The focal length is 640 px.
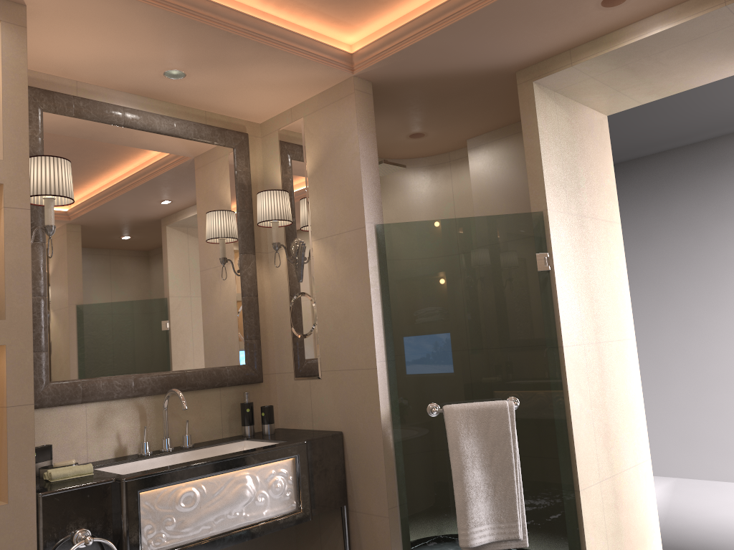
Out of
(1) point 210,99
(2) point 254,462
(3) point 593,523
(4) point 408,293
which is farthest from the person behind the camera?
(4) point 408,293

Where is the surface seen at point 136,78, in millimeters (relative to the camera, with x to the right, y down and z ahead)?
(-1022, -873, 2819)

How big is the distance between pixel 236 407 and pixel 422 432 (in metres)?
3.12

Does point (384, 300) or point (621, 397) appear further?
point (384, 300)

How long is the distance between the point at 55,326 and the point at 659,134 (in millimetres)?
4287

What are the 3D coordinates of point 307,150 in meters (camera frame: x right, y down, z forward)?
(-0.30, -0.63, 3.19)

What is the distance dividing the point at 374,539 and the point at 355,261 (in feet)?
4.06

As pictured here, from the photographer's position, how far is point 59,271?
2614 millimetres

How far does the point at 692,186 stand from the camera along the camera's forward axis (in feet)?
16.7

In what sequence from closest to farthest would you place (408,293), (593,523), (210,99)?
(593,523)
(210,99)
(408,293)

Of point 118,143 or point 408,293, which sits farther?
point 408,293

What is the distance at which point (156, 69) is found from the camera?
274 cm

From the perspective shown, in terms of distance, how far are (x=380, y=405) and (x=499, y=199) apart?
1671 mm

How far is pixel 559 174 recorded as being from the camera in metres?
3.07

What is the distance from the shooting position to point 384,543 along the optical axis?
9.05 feet

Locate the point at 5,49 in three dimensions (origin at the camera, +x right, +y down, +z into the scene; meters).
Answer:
(-1.21, -0.76, 2.13)

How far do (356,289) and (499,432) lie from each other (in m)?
0.89

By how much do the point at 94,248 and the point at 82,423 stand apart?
734 millimetres

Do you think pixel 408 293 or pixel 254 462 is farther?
pixel 408 293

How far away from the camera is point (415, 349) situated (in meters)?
6.17

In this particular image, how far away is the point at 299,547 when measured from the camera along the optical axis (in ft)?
10.4

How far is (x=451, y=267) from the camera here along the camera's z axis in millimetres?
6501

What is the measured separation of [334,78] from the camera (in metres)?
2.98
